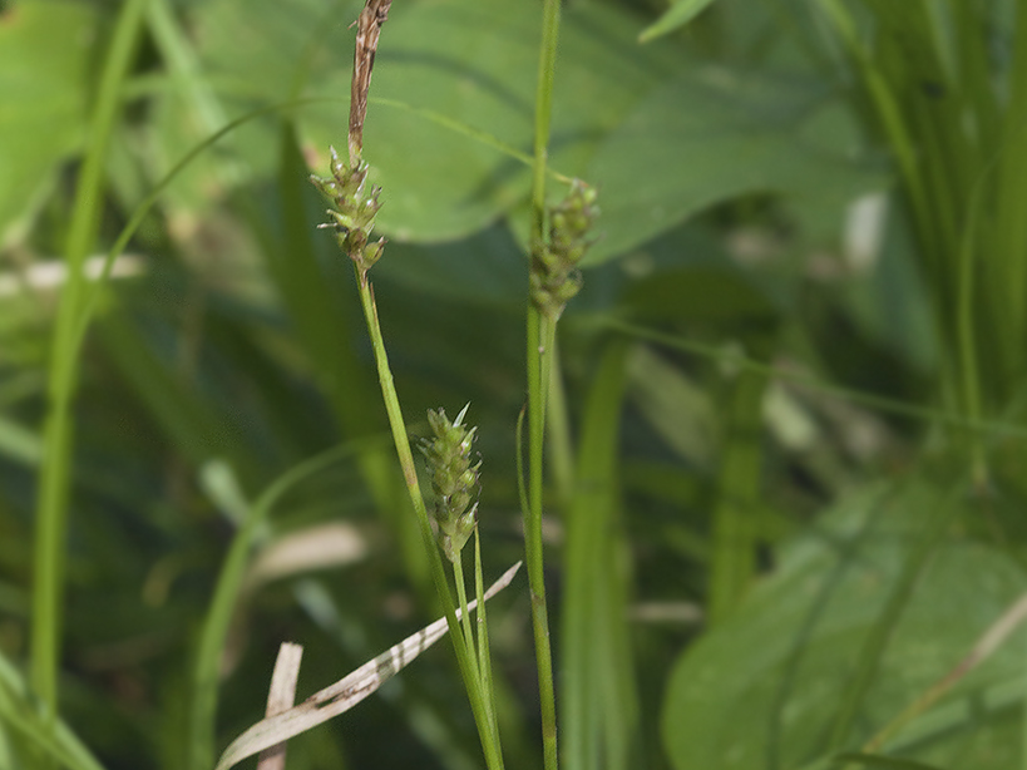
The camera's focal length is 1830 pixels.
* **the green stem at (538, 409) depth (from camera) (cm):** 14
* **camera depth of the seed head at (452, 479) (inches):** 5
